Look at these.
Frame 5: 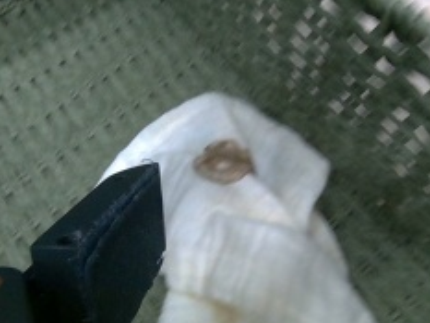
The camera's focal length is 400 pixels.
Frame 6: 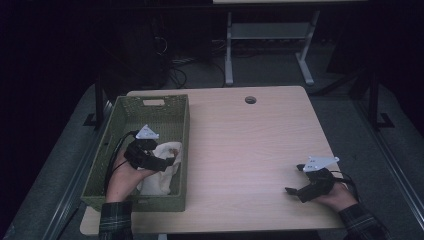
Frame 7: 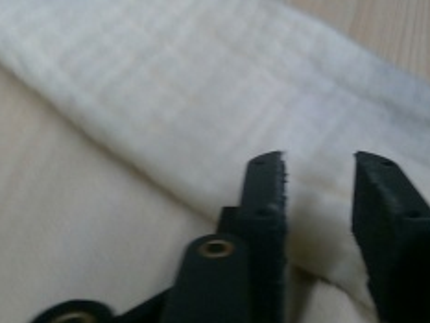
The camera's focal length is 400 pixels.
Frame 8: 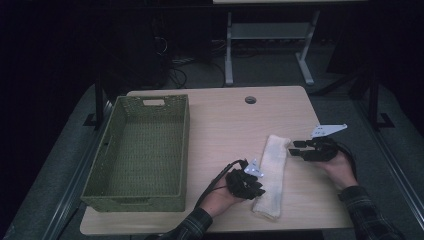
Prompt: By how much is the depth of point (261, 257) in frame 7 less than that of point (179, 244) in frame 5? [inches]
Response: 4.2in

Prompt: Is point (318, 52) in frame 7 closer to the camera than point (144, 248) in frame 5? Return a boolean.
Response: false

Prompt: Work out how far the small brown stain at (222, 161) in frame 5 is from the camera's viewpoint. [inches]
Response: about 7.8in

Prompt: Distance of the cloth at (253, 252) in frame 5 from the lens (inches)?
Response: about 6.5in

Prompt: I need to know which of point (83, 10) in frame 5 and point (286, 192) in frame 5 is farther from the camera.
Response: point (83, 10) in frame 5

